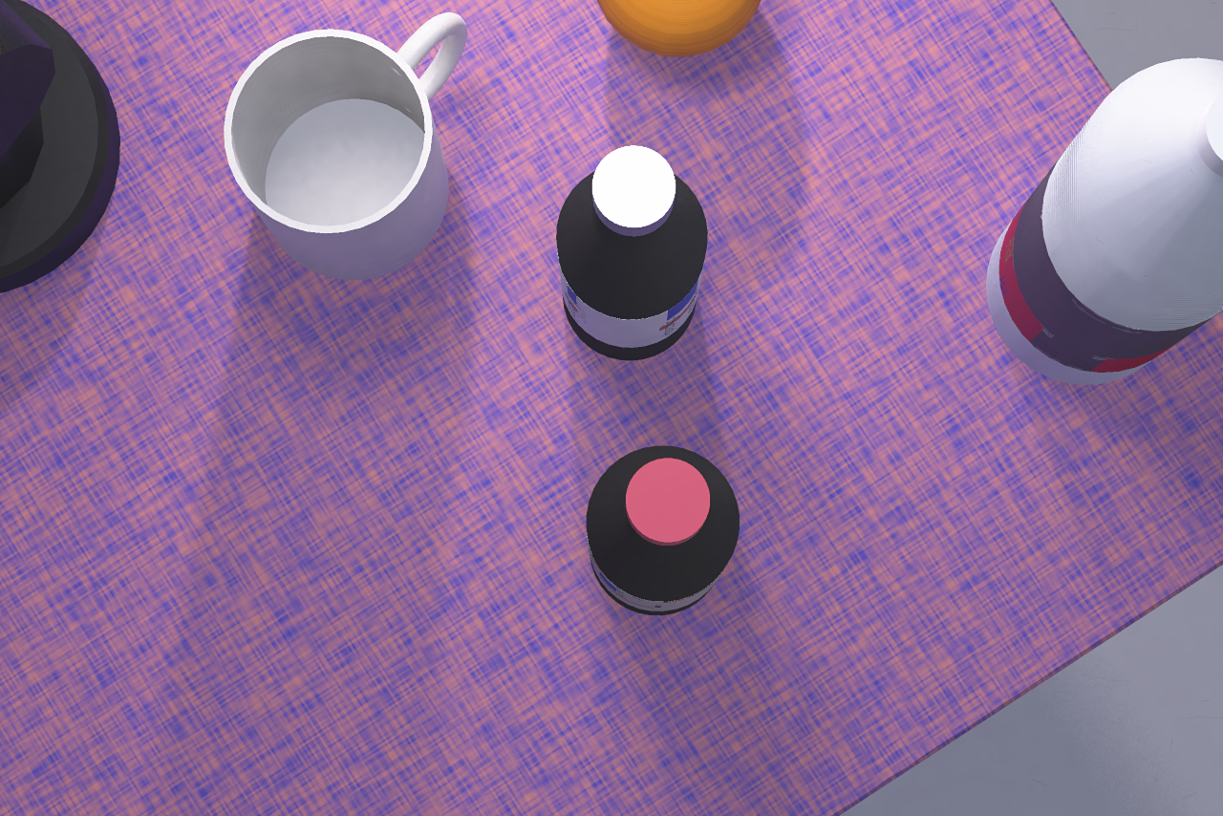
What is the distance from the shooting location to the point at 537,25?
1197 millimetres

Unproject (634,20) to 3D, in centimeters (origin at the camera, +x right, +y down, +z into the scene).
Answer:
(1.0, -16.8, 114.3)

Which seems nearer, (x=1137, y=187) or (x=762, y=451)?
(x=1137, y=187)

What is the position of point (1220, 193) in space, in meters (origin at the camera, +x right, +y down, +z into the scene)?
(0.207, -0.073, 0.899)

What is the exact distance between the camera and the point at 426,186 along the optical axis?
1.10 m

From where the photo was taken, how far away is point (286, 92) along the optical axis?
1.14 m

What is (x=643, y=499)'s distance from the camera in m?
0.94

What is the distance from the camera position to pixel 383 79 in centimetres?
113.7

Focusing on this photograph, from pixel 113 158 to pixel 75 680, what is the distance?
0.23m

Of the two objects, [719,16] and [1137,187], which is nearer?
[1137,187]

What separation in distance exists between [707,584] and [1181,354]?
280mm

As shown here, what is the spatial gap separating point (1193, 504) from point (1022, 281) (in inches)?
6.01

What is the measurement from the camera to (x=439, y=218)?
117.3cm

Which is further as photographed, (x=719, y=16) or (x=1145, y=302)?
(x=719, y=16)

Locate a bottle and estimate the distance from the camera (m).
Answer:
(631,255), 1.001 m

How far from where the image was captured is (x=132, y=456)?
117.2 centimetres

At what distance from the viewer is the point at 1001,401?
1175 millimetres

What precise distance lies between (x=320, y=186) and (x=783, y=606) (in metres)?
0.28
